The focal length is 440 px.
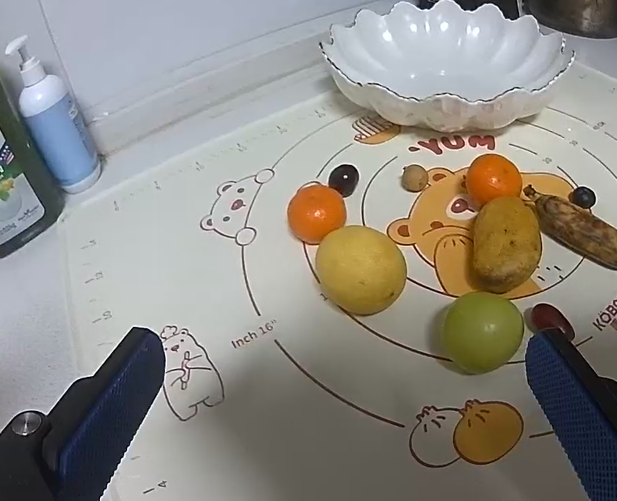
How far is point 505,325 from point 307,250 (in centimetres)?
16.7

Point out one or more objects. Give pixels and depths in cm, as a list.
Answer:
- yellow lemon (360, 270): 26.2 cm
- brown banana (589, 229): 27.2 cm
- bear-print mat (321, 469): 22.6 cm
- red grape (550, 317): 24.4 cm
- empty white scalloped bowl (446, 63): 50.8 cm
- green apple (481, 332): 22.5 cm

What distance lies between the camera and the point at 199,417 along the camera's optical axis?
0.852 ft

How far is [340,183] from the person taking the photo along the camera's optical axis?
36.8 centimetres

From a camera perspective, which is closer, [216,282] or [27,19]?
[216,282]

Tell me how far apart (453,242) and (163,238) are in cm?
24.7

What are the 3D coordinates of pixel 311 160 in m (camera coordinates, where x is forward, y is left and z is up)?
(0.423, -0.003, 0.087)

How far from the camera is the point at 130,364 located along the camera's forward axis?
94mm

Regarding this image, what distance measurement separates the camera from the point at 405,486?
21.1cm

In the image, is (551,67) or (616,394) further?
(551,67)

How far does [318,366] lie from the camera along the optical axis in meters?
0.272

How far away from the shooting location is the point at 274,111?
0.504m

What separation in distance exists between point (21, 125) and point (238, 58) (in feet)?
0.954

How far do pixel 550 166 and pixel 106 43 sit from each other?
19.71 inches

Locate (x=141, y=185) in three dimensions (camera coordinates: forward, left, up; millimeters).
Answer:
(444, 180, 66)

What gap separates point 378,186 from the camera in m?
0.381

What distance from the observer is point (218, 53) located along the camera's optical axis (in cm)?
51.9

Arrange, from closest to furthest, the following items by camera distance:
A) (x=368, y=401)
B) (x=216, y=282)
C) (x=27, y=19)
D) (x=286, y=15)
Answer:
(x=368, y=401), (x=216, y=282), (x=27, y=19), (x=286, y=15)
